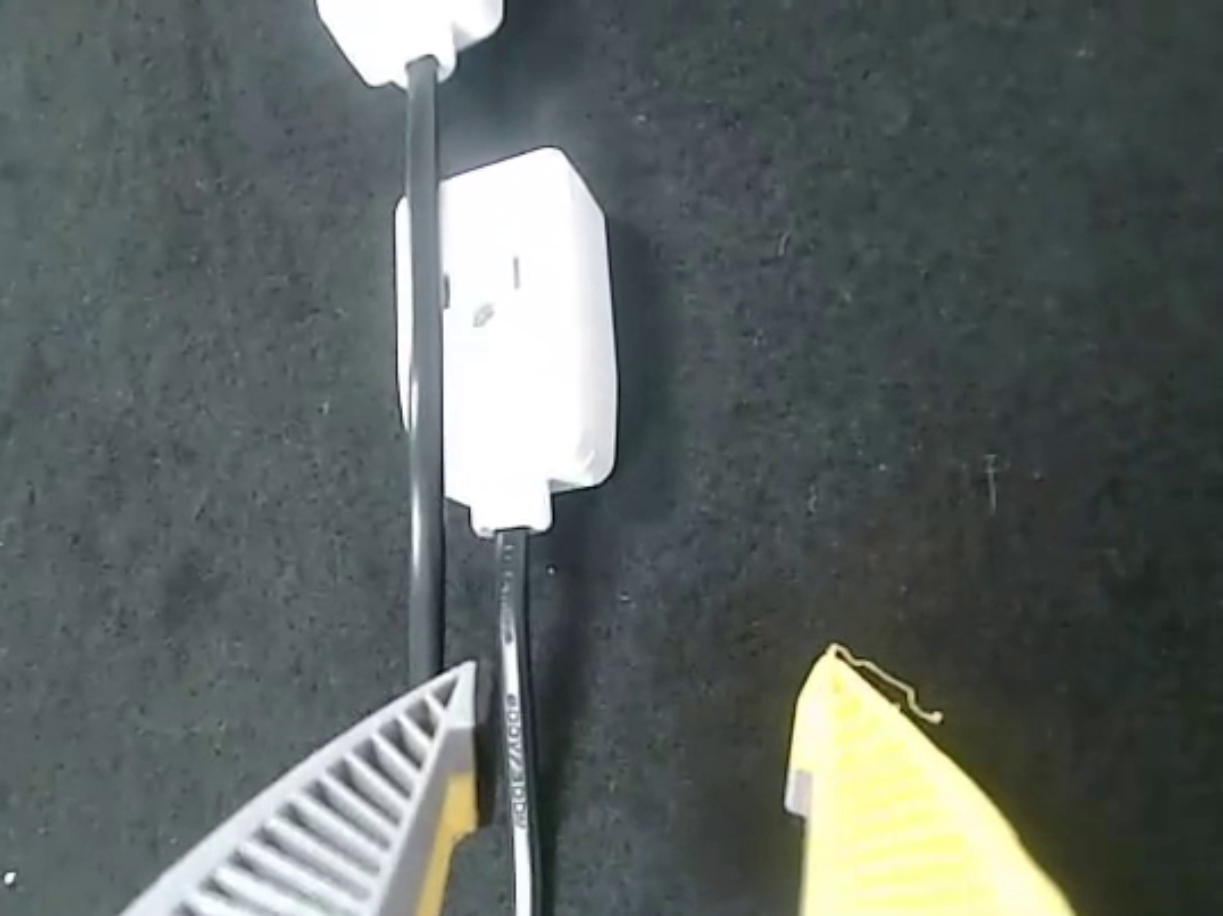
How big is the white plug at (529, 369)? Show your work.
Physical size ≈ 5.6 cm
Opposite edges: (527, 153), (531, 530)
Size in the image = √((531 − 527)² + (530 − 153)²) = 377 px
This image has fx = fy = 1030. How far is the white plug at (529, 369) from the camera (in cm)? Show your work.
Distance from the camera = focal length × physical size ÷ size in the image = 1030 × 5.6 ÷ 377 = 15.3 cm
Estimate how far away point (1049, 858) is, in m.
0.130
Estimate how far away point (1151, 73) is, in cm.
14.5
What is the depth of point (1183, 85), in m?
0.143
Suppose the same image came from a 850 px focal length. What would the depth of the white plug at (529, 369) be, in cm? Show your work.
Distance from the camera = focal length × physical size ÷ size in the image = 850 × 5.6 ÷ 377 = 12.6 cm
